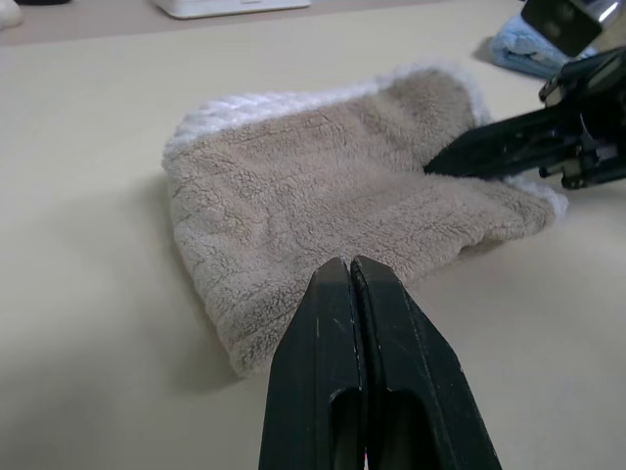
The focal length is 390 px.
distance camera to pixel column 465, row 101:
18.9 cm
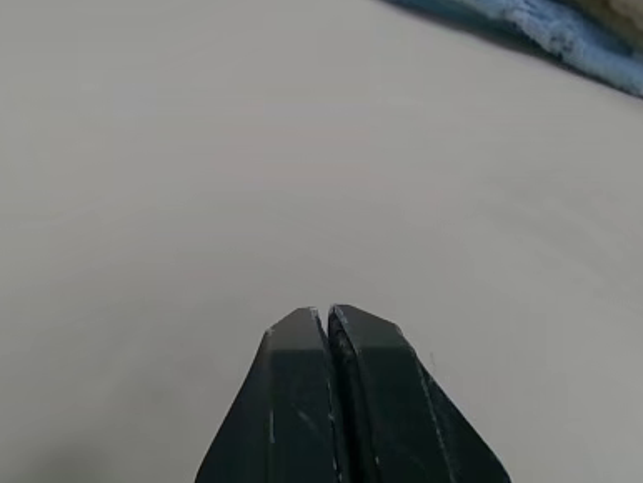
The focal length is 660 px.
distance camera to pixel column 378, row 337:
8.0 cm
